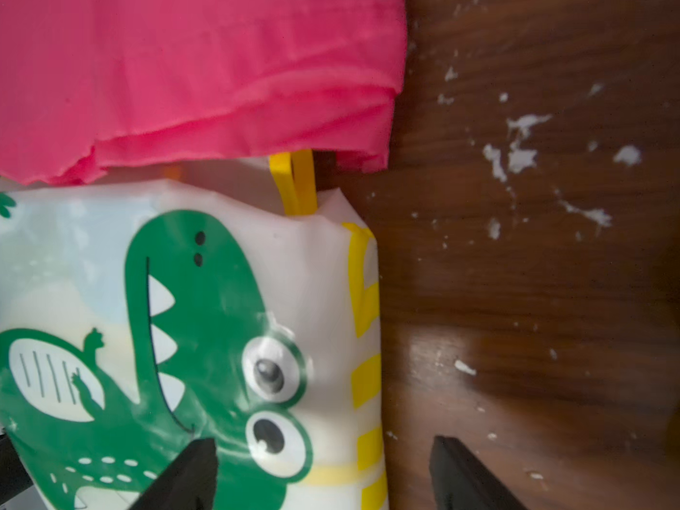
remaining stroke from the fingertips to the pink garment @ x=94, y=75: 0.053 m.
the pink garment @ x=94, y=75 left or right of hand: Left.
